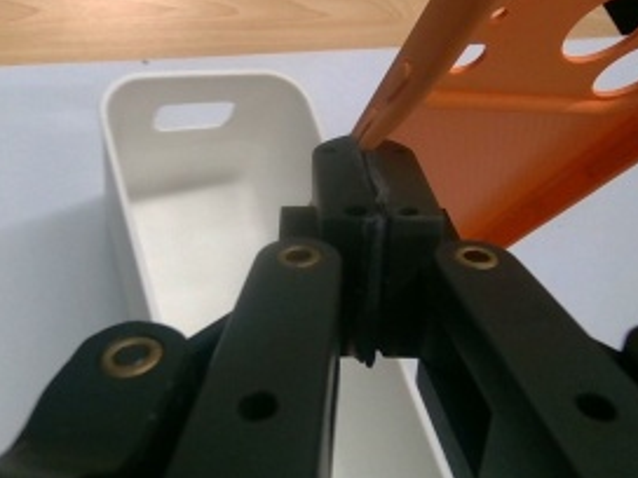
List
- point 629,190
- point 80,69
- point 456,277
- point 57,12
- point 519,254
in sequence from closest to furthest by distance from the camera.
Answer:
point 456,277 < point 80,69 < point 57,12 < point 519,254 < point 629,190

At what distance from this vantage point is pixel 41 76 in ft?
0.971

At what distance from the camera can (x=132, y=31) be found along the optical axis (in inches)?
13.81

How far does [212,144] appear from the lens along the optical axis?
0.282m

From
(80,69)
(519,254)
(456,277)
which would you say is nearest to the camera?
(456,277)

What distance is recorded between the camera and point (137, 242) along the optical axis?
0.188 m

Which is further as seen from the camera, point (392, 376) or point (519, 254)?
point (519, 254)

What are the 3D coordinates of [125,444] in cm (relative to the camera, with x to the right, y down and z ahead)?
(-1.9, 2.1, 5.2)

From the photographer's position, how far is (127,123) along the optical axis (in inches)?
9.28

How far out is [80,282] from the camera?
0.264 m

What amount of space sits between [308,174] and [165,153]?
78 mm

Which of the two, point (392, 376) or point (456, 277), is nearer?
point (456, 277)

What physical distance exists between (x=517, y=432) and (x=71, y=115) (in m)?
0.304

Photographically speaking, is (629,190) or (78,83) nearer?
(78,83)

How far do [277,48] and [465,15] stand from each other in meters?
0.336

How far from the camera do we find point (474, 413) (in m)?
0.074

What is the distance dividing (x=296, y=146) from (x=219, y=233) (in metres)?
0.074

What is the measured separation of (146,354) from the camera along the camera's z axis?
0.065 m

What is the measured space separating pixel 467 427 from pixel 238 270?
233 millimetres

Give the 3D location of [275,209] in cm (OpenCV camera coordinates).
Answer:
(-2.7, -1.8, 31.8)

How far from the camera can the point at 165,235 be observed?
0.948 feet

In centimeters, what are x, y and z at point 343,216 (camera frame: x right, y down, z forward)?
(0.4, -0.4, 8.9)

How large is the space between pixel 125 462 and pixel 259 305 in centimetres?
2.6
